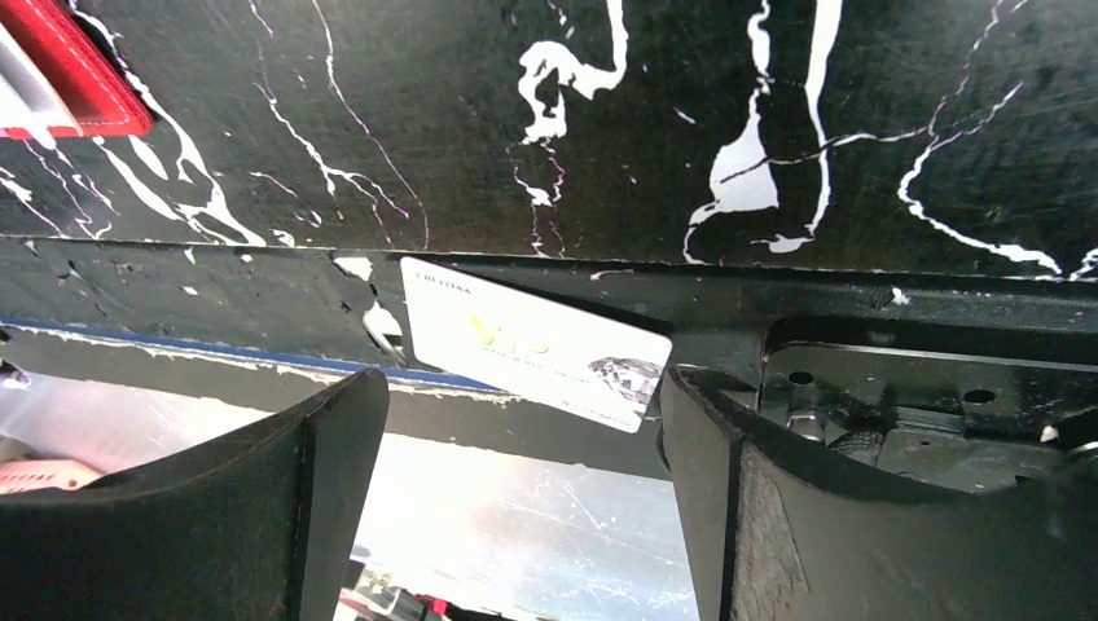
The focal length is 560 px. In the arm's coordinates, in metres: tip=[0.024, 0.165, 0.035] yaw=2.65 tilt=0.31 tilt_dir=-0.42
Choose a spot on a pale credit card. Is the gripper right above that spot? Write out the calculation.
Pale credit card: at (543, 349)
Where the gripper would land: (548, 309)
Error right in the picture ≈ -0.002 m
Error up in the picture ≈ -0.020 m
Picture right, in the arm's axes = (cos(yaw), sin(yaw)) = (cos(2.65), sin(2.65)) = (-0.882, 0.472)
Picture up, in the arm's axes = (-sin(yaw), cos(yaw)) = (-0.472, -0.882)
Move = error right * picture right + error up * picture up = -0.002 * (-0.882, 0.472) + (-0.020) * (-0.472, -0.882) = (0.011, 0.017) m
New position = tip + move = (0.024, 0.165) + (0.011, 0.017) = (0.035, 0.182) m
Distance to move = sqrt(0.011^2 + 0.017^2) = 0.02025 m
Lined up (within 0.02 m)? 0.02025 >= 0.02, so no
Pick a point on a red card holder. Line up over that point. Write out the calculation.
Red card holder: at (104, 104)
Where the gripper would land: (548, 309)
Error right in the picture ≈ -0.115 m
Error up in the picture ≈ 0.050 m
Picture right, in the arm's axes = (cos(yaw), sin(yaw)) = (cos(2.65), sin(2.65)) = (-0.882, 0.472)
Picture up, in the arm's axes = (-sin(yaw), cos(yaw)) = (-0.472, -0.882)
Move = error right * picture right + error up * picture up = -0.115 * (-0.882, 0.472) + 0.050 * (-0.472, -0.882) = (0.078, -0.098) m
New position = tip + move = (0.024, 0.165) + (0.078, -0.098) = (0.102, 0.067) m
Distance to move = sqrt(0.078^2 + (-0.098)^2) = 0.125 m
Already lined up (within 0.02 m)? 0.125 >= 0.02, so no
